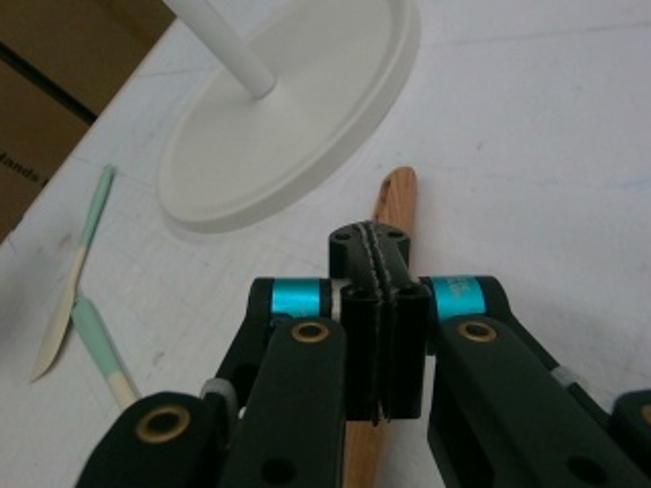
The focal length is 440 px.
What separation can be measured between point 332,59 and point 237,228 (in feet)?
0.376

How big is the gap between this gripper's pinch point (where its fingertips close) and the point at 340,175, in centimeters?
11.5

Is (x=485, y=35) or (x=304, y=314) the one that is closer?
(x=304, y=314)

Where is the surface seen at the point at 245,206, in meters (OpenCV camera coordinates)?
(-0.043, -0.020, 0.235)

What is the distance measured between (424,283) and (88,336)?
25.7cm

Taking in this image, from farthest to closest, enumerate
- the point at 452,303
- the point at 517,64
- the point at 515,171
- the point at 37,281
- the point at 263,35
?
the point at 37,281
the point at 263,35
the point at 517,64
the point at 515,171
the point at 452,303

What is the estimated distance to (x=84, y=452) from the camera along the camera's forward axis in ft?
0.741

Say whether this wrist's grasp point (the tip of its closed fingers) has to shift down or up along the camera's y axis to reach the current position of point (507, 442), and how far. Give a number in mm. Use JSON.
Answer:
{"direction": "down", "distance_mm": 16}

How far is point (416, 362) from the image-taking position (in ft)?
0.261

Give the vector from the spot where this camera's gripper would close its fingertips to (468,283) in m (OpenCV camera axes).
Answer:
(0.020, 0.001, -0.028)

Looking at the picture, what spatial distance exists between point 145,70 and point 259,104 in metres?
0.350

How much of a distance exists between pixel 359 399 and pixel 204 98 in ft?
1.053

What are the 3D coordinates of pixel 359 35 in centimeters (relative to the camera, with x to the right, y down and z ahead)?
(2.0, -12.2, 25.7)

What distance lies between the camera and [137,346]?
0.247 m

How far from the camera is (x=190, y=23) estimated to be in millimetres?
251

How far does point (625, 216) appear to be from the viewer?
0.133 m

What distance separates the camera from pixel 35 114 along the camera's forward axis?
1742mm

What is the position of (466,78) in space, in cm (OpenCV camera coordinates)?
(6.5, -7.7, 20.4)

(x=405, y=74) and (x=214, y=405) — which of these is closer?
(x=214, y=405)

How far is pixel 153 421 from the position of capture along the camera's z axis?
54 mm

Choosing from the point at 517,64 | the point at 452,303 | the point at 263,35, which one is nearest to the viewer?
the point at 452,303

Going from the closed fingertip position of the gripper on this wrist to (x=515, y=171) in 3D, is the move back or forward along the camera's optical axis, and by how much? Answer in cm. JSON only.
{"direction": "forward", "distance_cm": 5.1}

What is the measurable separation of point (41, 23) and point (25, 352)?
182.8 cm

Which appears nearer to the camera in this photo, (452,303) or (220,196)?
(452,303)

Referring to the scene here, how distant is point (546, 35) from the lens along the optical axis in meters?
0.189

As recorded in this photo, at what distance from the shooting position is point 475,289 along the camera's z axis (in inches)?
3.27

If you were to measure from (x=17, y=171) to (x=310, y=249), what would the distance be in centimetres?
200.9
